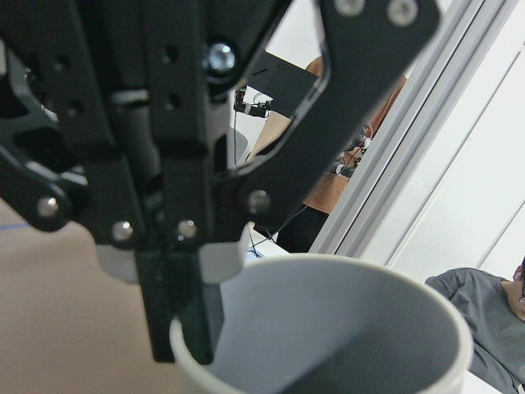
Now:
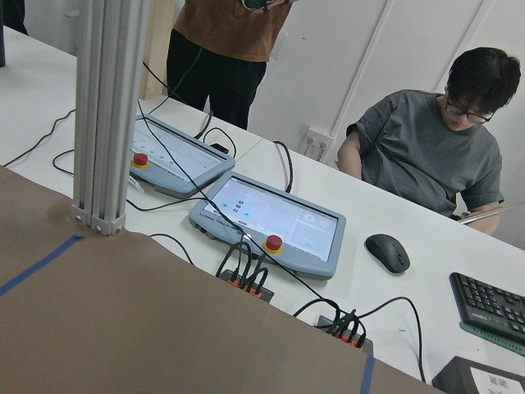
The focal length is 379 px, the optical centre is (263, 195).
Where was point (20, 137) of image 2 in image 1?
hidden
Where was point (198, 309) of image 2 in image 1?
out of view
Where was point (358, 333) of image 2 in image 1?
out of view
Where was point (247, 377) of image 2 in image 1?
out of view
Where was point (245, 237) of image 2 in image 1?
out of view
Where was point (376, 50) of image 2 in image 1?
[425, 223]
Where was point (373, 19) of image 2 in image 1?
[425, 196]
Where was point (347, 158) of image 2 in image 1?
hidden
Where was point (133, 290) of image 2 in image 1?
out of view
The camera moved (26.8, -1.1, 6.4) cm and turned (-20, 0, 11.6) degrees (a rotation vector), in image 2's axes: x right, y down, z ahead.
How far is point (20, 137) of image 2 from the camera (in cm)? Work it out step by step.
Same point in image 1: hidden, so can't triangulate
Depth ~ 81.4 cm
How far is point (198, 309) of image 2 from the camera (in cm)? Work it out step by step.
Same point in image 1: out of view, so can't triangulate
Depth ~ 45.5 cm
